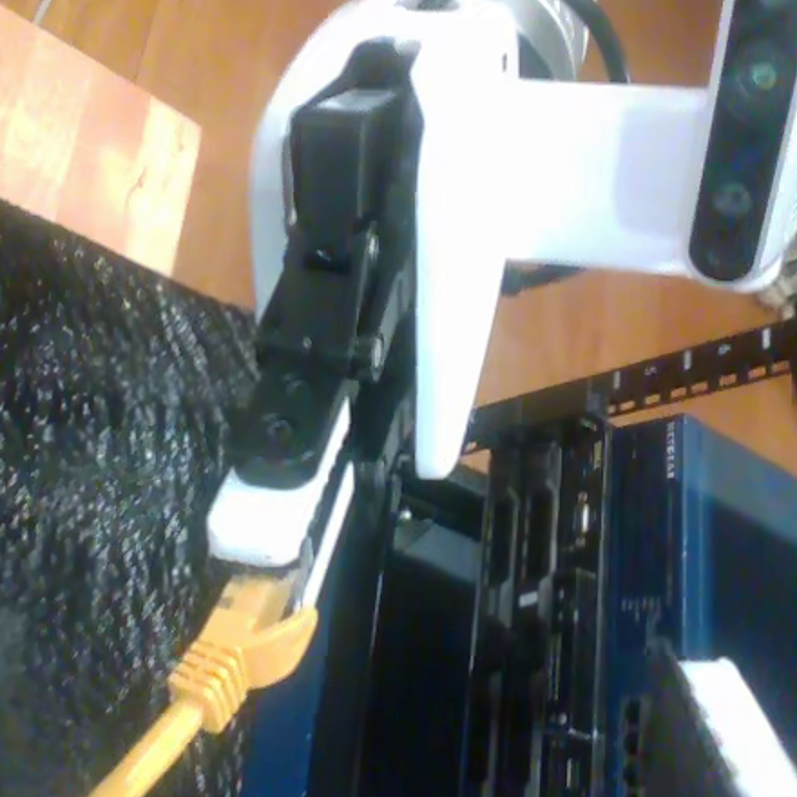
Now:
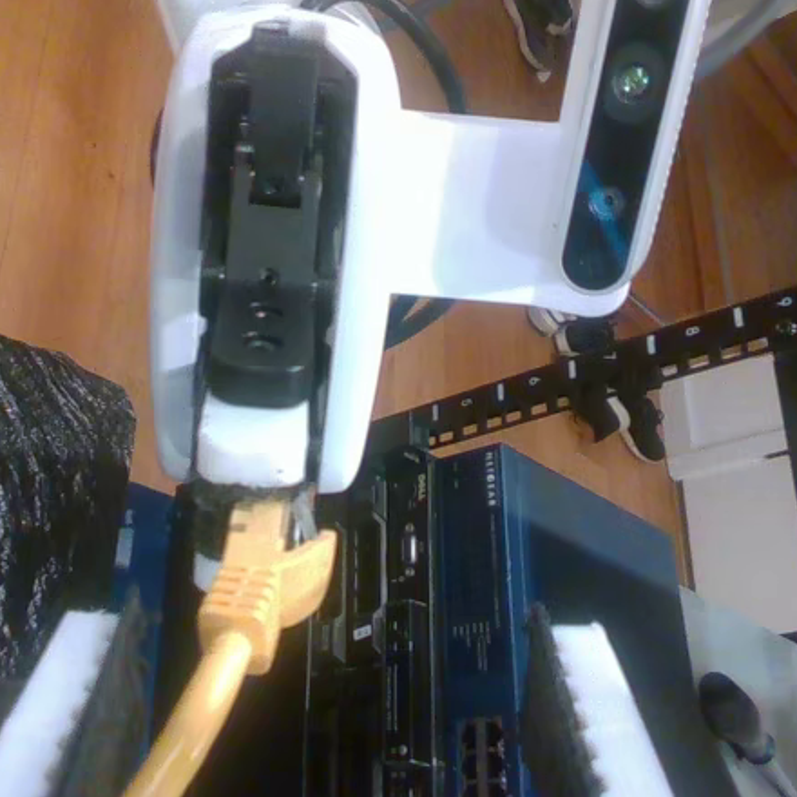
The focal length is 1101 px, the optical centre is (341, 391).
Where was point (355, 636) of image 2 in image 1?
[521, 603]
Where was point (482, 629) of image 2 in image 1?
[653, 605]
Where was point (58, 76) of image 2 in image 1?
[276, 42]
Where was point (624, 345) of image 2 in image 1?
out of view
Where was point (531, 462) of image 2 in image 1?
[718, 436]
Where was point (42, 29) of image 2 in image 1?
out of view
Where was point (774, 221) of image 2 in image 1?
out of view
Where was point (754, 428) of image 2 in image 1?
out of view
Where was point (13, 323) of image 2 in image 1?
[224, 283]
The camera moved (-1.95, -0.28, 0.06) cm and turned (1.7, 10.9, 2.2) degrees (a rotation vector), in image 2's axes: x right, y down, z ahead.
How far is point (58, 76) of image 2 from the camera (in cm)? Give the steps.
Match in image 1: (276, 42)
Lens distortion: small
Corrected for the turn = (276, 42) rotated by (-1.7, -10.9, -2.2) degrees = (49, 74)
Parallax in x = 49 - 58 = -9 px, too small to triangulate
Depth: about 199.6 cm
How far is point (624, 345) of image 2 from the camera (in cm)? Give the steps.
Match in image 1: out of view, so can't triangulate
Depth: about 58.8 cm
